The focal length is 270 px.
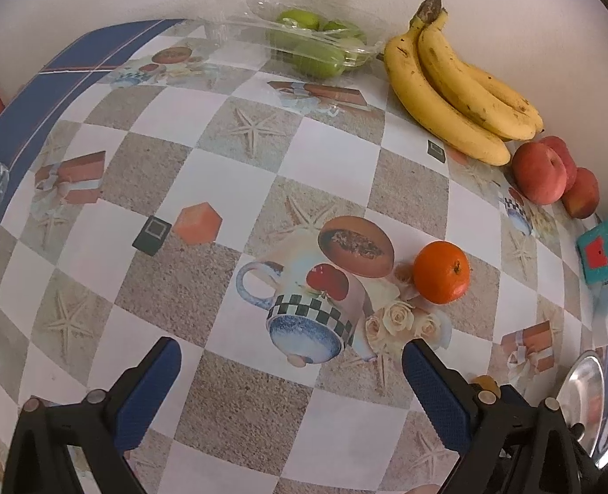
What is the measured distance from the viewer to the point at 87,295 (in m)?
0.134

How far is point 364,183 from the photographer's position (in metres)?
0.192

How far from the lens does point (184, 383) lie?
12.8 cm

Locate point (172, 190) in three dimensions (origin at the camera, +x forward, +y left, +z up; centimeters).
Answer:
(16.8, 9.1, 4.1)

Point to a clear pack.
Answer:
(311,46)

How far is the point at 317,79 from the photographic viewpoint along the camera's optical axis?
236mm

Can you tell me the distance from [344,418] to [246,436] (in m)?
0.059

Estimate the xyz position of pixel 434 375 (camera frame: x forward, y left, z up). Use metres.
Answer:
(0.081, -0.047, -0.045)

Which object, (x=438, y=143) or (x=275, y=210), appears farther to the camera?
(x=438, y=143)

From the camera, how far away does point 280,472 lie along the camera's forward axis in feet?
0.383

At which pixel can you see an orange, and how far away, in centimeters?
(440, 271), 14.6 centimeters

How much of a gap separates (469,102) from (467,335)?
0.667ft

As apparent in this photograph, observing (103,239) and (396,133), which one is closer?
(103,239)

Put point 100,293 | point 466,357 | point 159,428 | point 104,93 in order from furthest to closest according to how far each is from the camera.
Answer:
point 104,93 > point 466,357 > point 100,293 > point 159,428

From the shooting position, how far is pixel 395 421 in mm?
138

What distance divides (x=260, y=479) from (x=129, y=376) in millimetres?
109

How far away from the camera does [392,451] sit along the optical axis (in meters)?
0.130

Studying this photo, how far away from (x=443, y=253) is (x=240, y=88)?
0.213 meters

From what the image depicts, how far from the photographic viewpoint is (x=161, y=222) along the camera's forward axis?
16.0cm
